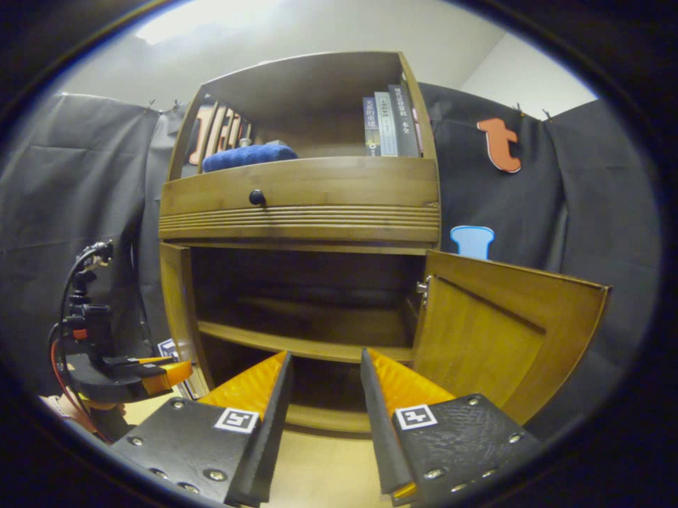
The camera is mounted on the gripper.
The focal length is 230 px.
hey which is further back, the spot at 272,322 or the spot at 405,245 the spot at 272,322
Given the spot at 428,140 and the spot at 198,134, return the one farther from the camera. the spot at 198,134
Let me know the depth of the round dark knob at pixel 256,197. roughly 31.9 cm
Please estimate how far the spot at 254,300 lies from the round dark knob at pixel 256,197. roughly 40.9 cm
